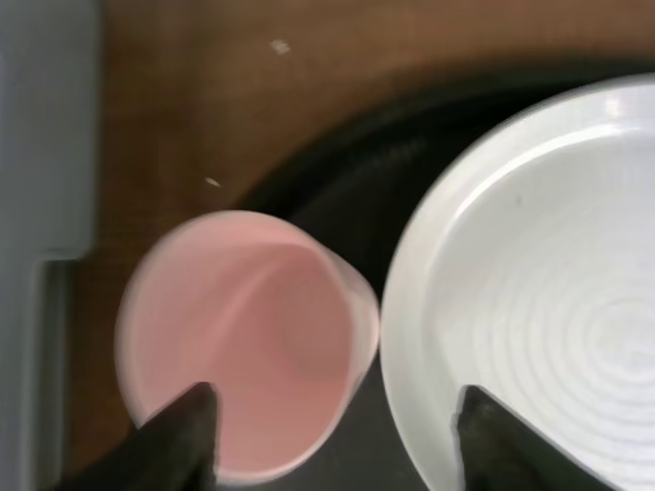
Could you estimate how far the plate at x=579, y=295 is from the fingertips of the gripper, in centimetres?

13 centimetres

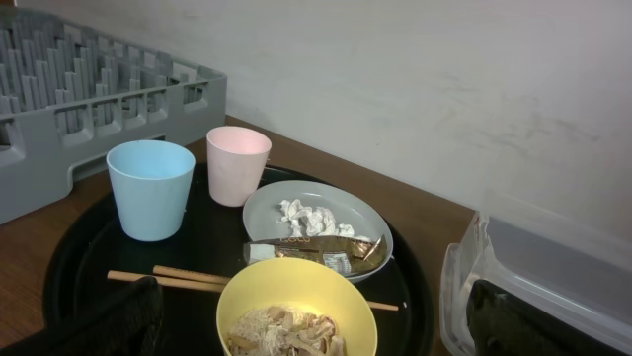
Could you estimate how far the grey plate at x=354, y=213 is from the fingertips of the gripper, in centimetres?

36 centimetres

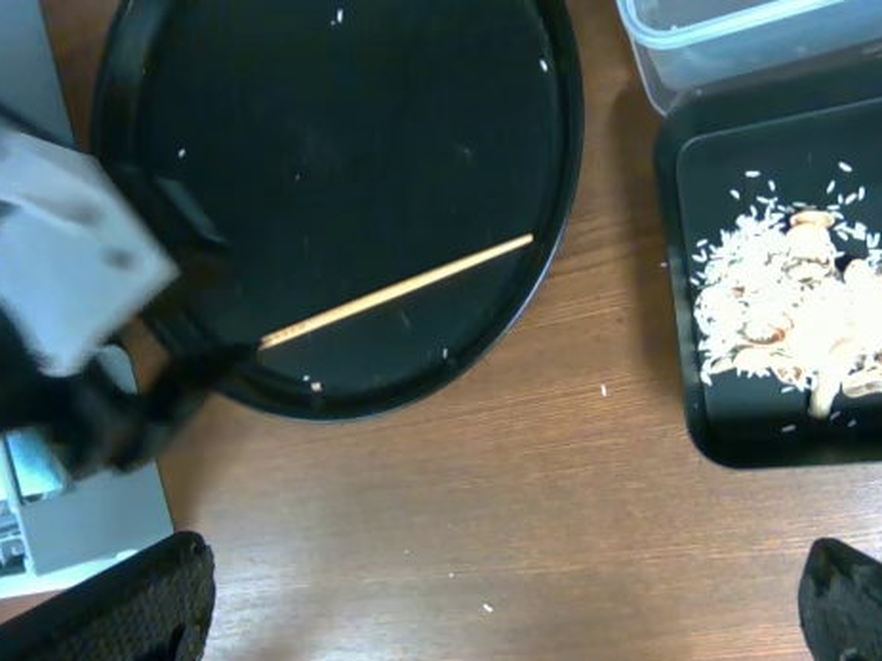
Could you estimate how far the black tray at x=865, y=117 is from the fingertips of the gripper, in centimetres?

33 centimetres

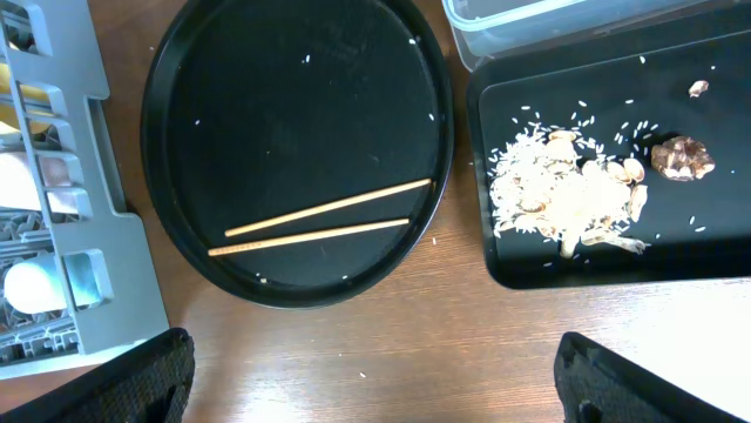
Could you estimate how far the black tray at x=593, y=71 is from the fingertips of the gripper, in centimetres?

33 centimetres

